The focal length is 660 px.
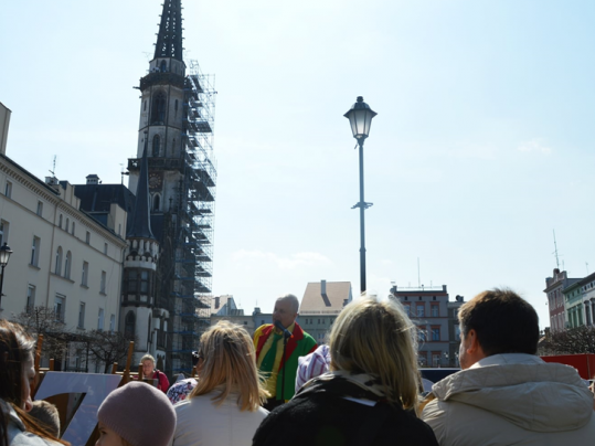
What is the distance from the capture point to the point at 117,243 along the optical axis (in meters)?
56.3

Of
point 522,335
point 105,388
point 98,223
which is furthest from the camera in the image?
point 98,223

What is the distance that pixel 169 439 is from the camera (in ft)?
10.5

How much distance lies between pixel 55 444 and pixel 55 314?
39263mm

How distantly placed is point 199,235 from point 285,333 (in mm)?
66960

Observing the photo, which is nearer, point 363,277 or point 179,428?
point 179,428

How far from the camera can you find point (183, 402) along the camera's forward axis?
13.6 ft

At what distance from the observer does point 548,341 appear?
57452 millimetres

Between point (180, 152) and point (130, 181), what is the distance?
651 centimetres

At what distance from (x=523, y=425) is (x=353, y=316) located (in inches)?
31.4

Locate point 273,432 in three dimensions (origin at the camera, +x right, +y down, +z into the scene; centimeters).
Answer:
(-9, 74, 236)

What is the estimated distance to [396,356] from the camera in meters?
2.64

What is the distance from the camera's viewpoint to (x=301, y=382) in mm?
4885

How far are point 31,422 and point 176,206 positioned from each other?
68.7 metres

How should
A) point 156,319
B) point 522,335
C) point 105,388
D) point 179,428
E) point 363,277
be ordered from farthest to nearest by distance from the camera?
1. point 156,319
2. point 363,277
3. point 105,388
4. point 179,428
5. point 522,335

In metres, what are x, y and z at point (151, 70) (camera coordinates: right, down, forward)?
(-17.11, -17.95, 76.19)

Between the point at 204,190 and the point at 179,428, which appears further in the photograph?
the point at 204,190

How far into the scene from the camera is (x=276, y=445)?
91.6 inches

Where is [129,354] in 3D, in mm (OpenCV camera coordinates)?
(-1971, 1546, 7733)

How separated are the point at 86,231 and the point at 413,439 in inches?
1965

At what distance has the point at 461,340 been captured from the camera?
10.1 feet

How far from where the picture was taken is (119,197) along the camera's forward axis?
228 ft

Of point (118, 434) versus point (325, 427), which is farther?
point (118, 434)
